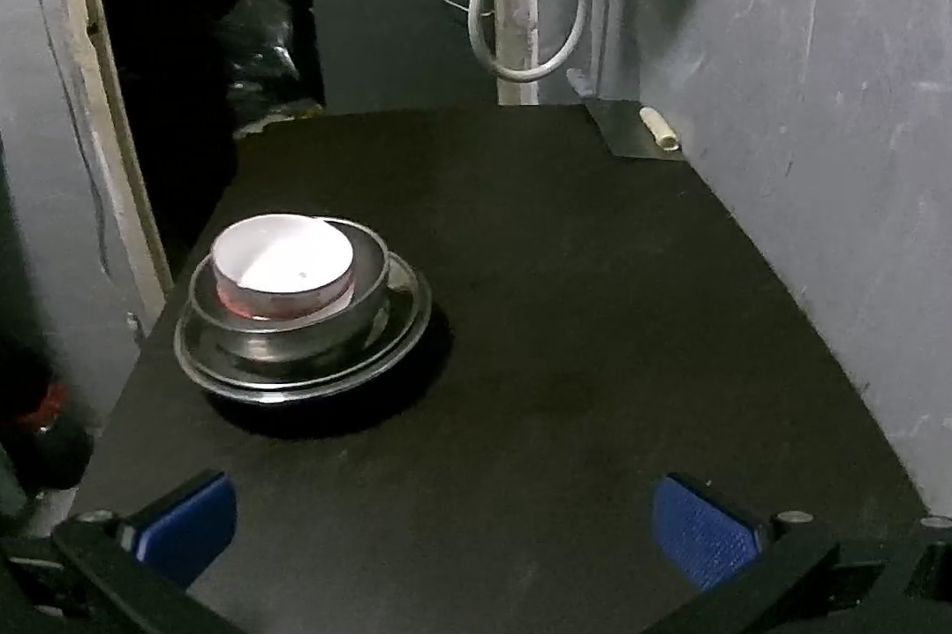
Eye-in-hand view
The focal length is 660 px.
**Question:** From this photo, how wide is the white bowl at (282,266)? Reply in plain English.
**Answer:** The white bowl at (282,266) is roughly 83 millimeters across.

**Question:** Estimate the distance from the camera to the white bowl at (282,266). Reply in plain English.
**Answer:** Measured from the camera, the white bowl at (282,266) is 377 millimeters away.

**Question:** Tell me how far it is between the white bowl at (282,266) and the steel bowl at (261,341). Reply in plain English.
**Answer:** The segment joining the white bowl at (282,266) and the steel bowl at (261,341) has a length of 47 millimeters.

